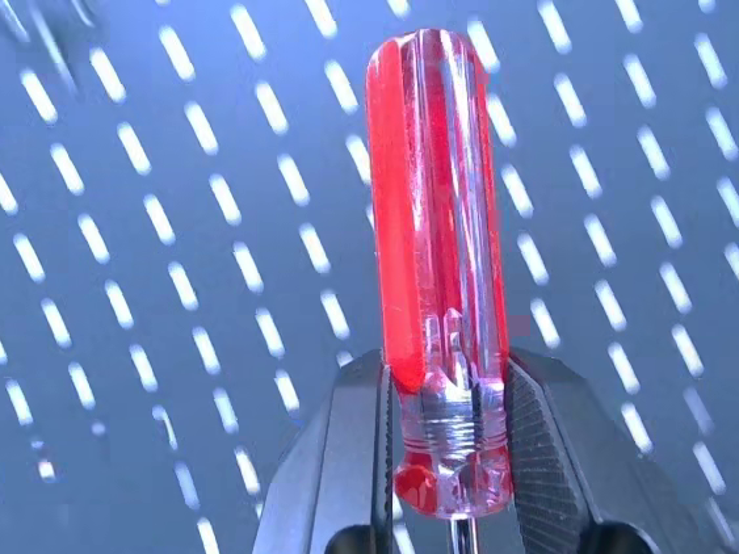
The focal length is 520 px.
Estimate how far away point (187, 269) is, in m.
0.15
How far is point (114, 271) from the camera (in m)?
0.15
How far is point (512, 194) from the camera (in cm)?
15.0
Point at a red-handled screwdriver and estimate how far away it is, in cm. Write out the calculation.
Location: (444, 314)
Edges: (384, 334), (504, 325)
Apparent size = sqrt((504 - 384)^2 + (334 - 325)^2) = 120 px
True size: about 2.2 cm
Distance = focal length * true size / apparent size = 520 * 2.2 / 120 = 9.5 cm
